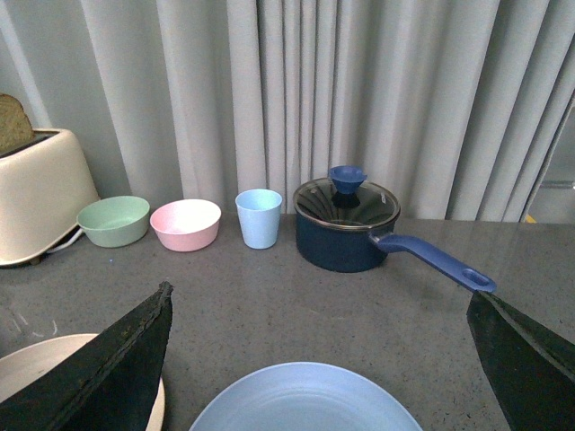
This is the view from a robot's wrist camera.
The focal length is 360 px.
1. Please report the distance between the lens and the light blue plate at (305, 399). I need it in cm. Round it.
36 cm
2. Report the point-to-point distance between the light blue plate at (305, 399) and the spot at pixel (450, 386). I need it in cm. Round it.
16 cm
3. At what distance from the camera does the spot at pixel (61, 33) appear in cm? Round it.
58 cm
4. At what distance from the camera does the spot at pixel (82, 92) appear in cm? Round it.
63 cm
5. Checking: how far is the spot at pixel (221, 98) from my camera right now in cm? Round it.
62 cm
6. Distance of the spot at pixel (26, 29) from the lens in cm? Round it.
56 cm
